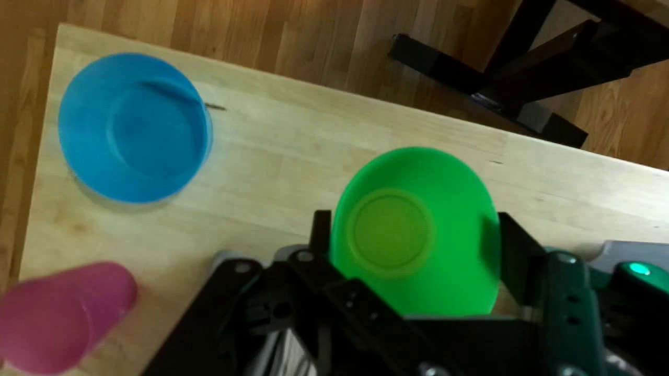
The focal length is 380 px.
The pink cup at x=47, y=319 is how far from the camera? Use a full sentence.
The image puts the pink cup at x=47, y=319 at a depth of 281 millimeters.
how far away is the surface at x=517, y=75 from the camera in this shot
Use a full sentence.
The camera is separated from the surface at x=517, y=75 by 806 millimeters.
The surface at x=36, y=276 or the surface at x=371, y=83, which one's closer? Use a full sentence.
Of the surface at x=371, y=83 and the surface at x=36, y=276, the one in front from the camera's view is the surface at x=36, y=276.
